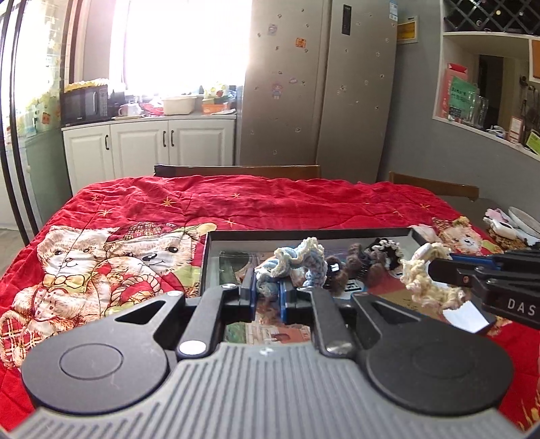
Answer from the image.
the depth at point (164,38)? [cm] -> 161.2 centimeters
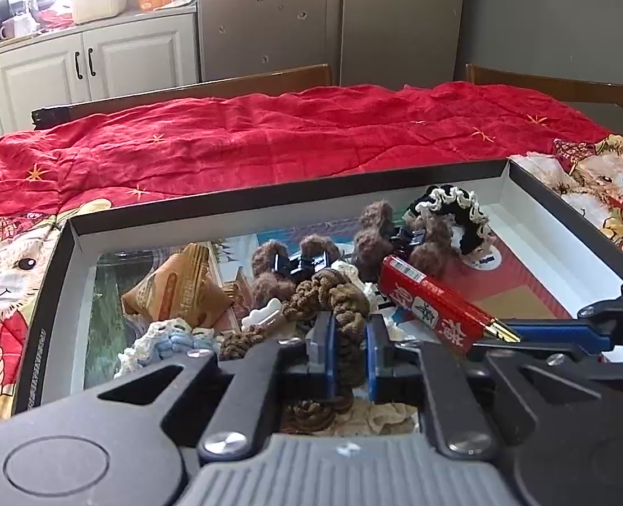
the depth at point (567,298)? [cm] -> 22.2 centimeters
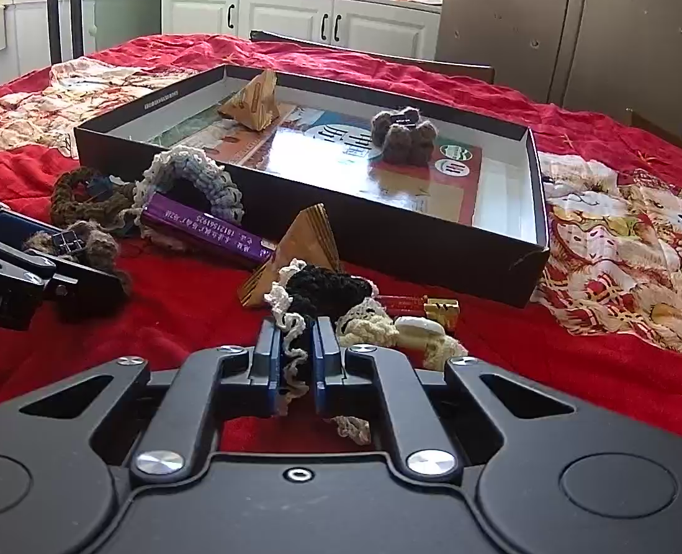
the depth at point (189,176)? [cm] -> 24.8 centimeters
